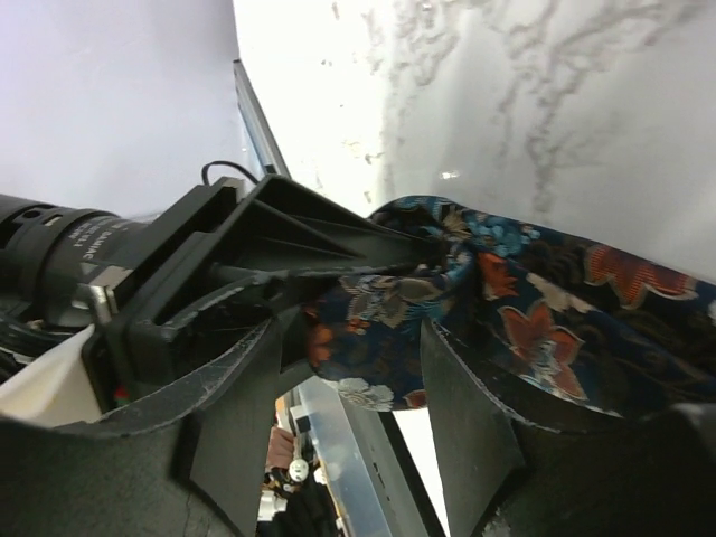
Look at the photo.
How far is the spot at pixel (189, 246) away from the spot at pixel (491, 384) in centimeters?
Approximately 10.2 cm.
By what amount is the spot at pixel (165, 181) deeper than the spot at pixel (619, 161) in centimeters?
Estimated 66.4 cm.
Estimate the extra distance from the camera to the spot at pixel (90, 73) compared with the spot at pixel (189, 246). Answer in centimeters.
44.2 cm farther.
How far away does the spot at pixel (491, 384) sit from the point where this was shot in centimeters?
Roughly 9.0 cm.
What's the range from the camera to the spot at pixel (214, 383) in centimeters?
9.1 cm or so.
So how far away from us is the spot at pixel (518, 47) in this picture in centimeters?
Depth: 12.4 cm.
